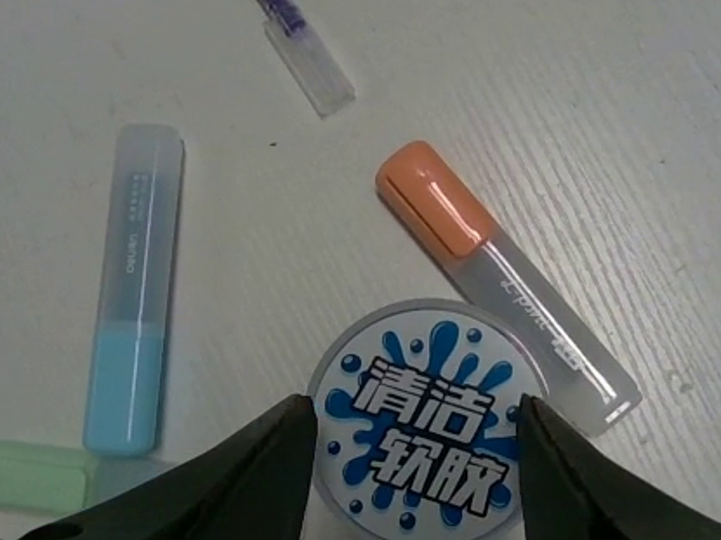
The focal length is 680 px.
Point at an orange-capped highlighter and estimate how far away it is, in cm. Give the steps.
Pixel: (504, 285)
Endpoints: (389, 157), (617, 421)
Size in the image = √((617 − 389)² + (421 − 157)²) = 349 px
Real size ≈ 11.8 cm
Distance = focal length × real size ÷ size in the image = 680 × 11.8 ÷ 349 = 23.0 cm
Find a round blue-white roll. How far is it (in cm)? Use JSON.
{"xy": [426, 424], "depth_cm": 16.7}
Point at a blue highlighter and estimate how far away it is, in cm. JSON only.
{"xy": [131, 320], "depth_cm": 23.3}
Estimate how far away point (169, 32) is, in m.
0.258
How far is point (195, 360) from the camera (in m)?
0.245
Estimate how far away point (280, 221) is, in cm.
24.7
